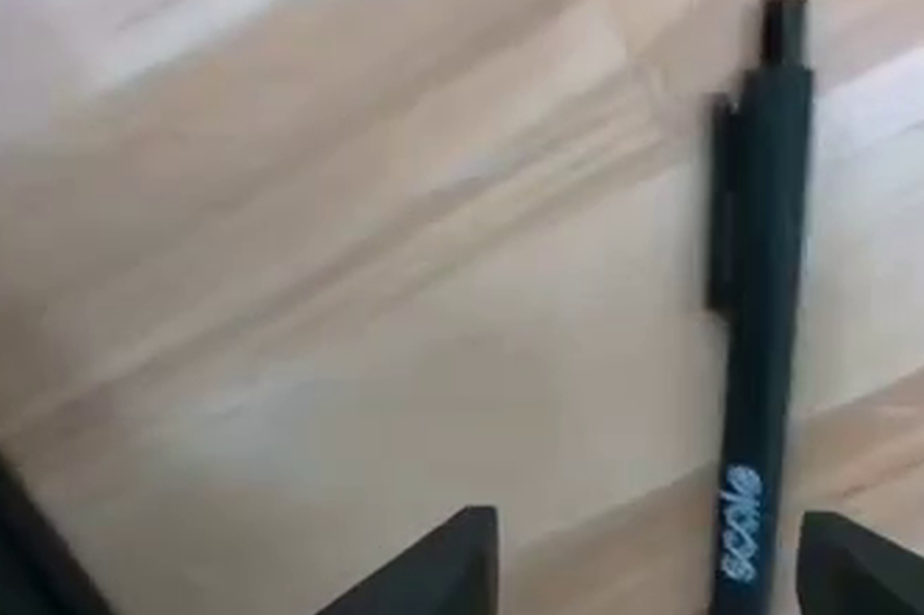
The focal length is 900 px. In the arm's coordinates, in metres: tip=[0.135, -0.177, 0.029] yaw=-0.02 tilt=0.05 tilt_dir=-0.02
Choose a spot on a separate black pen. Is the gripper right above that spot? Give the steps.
Separate black pen: pixel (752, 441)
Going straight down, the gripper lands at: (619, 436)
Offset right in the picture ≈ 0.019 m
Offset up in the picture ≈ 0.002 m
Picture right, in the arm's axes = (cos(yaw), sin(yaw)) = (cos(-0.02), sin(-0.02)) = (1.000, -0.020)
Picture up, in the arm's axes = (-sin(yaw), cos(yaw)) = (0.020, 1.000)
Move = offset right · picture right + offset up · picture up = 0.019 · (1.000, -0.020) + 0.002 · (0.020, 1.000) = (0.019, 0.002) m
Goal = tip + move = (0.135, -0.177) + (0.019, 0.002) = (0.154, -0.175) m
Length of the move = √(0.019² + 0.002²) = 0.019 m
Lined up (within 0.02 m)? 0.019 < 0.02, so yes
